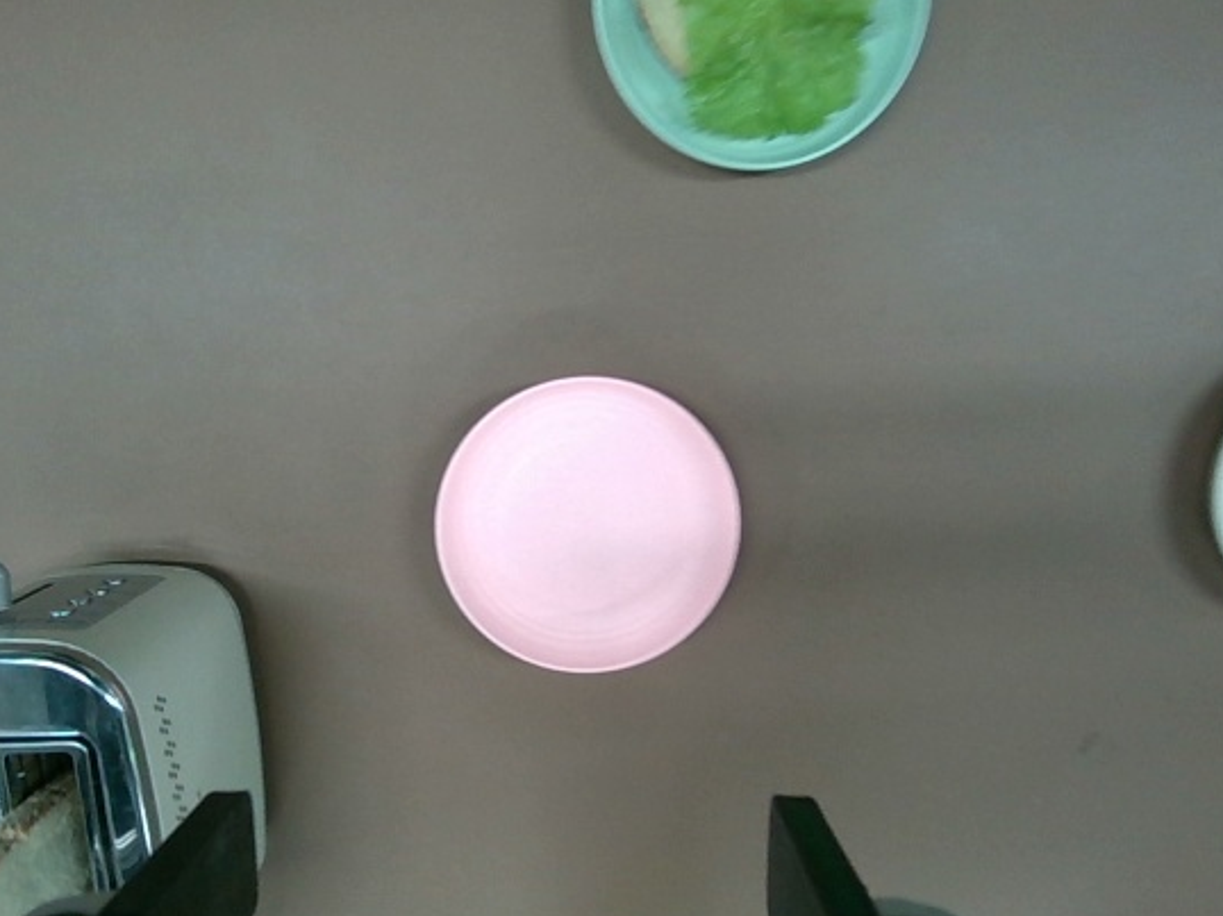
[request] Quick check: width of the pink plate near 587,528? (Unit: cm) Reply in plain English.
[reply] The width across the pink plate near 587,528 works out to 20.1 centimetres.
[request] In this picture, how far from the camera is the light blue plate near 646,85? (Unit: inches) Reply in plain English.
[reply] The light blue plate near 646,85 sits 21.1 inches from the camera.
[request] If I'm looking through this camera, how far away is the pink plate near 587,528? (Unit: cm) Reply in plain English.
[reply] In this image, the depth of the pink plate near 587,528 is roughly 60.1 centimetres.
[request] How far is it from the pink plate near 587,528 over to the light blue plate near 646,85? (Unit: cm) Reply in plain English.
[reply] The direct distance between the pink plate near 587,528 and the light blue plate near 646,85 works out to 28.1 centimetres.
